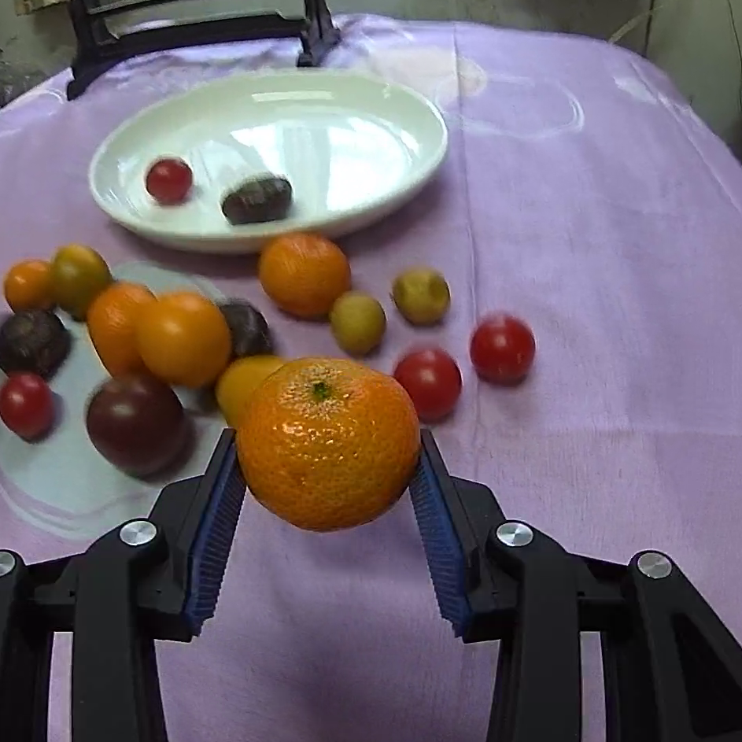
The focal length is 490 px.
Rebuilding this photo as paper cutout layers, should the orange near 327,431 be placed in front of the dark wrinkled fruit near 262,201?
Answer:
yes
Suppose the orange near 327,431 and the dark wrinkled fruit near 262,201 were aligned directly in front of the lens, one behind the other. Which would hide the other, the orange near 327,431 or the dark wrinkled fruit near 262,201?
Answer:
the orange
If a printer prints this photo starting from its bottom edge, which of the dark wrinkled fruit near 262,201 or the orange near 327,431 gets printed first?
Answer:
the orange
